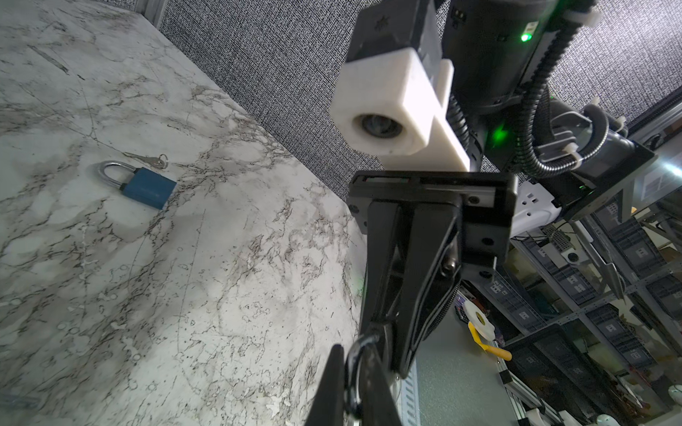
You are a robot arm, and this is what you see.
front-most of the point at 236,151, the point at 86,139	The point at 86,139
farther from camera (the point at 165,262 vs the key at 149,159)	The key at 149,159
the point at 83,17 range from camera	0.43 m
